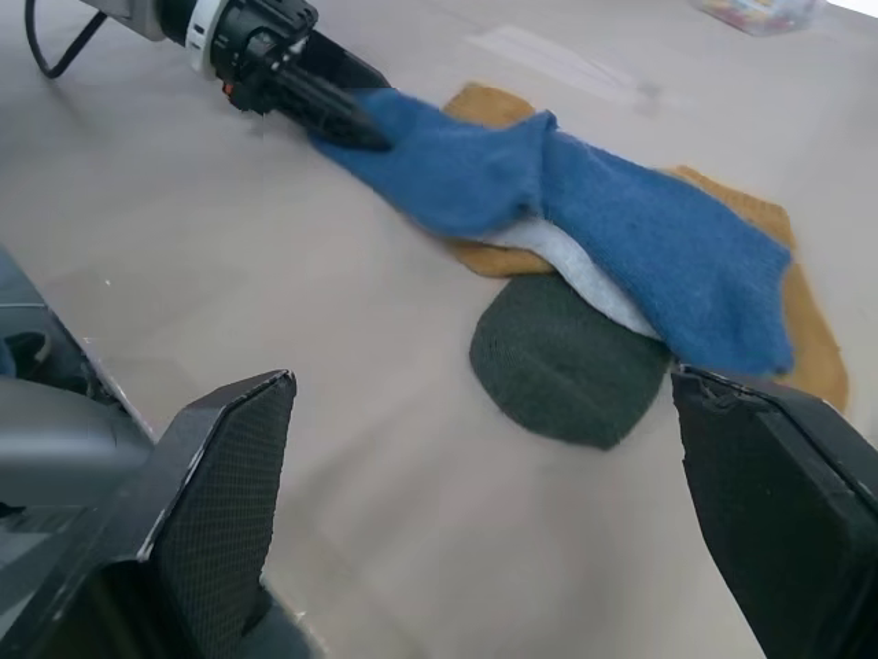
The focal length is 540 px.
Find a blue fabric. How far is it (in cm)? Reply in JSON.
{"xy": [703, 273], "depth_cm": 24.5}
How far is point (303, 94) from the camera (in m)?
0.295
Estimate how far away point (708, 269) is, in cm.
24.6
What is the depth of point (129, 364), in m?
0.215
